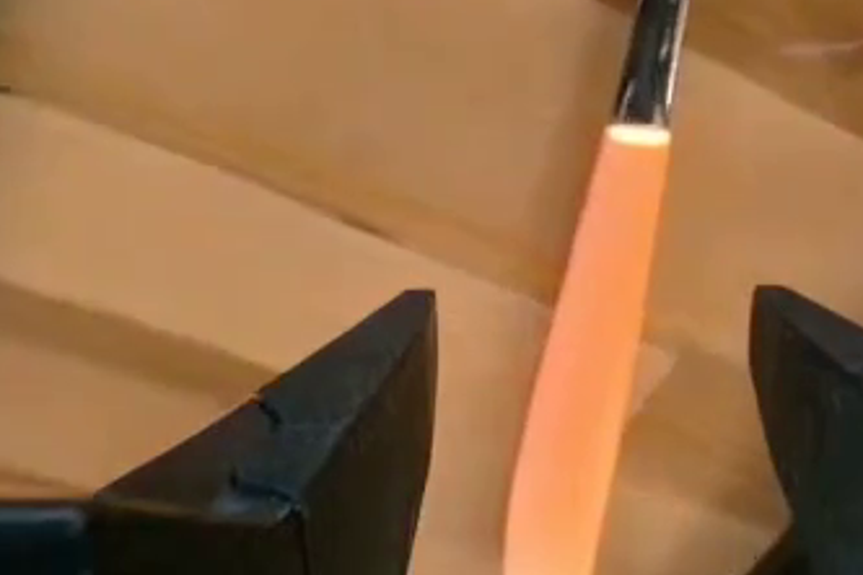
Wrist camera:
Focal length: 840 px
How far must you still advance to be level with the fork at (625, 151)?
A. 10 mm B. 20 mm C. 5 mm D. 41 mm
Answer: D. 41 mm
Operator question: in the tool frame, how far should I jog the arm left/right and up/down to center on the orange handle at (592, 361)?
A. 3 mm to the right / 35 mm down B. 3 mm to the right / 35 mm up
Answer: A. 3 mm to the right / 35 mm down
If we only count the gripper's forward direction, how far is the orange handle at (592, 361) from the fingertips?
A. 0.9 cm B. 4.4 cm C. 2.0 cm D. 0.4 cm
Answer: B. 4.4 cm
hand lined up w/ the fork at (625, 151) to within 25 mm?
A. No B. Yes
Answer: B. Yes
